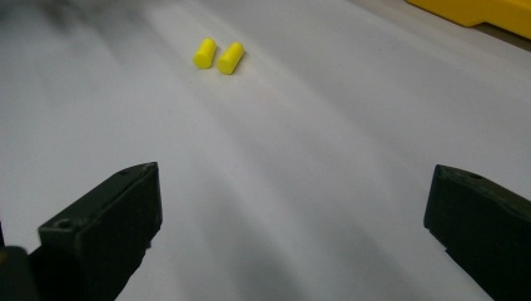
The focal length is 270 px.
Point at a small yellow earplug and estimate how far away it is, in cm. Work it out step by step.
Location: (229, 59)
Opposite edges: (221, 73), (239, 42)
Apparent size = sqrt((239 - 221)^2 + (73 - 42)^2) = 36 px
Actual size: about 2.6 cm
Depth = focal length * actual size / apparent size = 270 * 2.6 / 36 = 19.5 cm
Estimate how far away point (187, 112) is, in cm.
17.5
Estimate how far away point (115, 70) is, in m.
0.208
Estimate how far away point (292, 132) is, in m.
0.156
